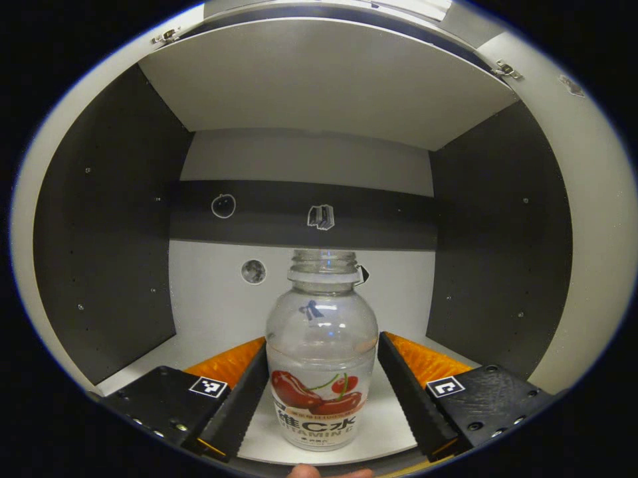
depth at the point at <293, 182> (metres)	0.316
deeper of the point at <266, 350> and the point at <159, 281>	point at <159, 281>
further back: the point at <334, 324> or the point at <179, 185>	point at <179, 185>
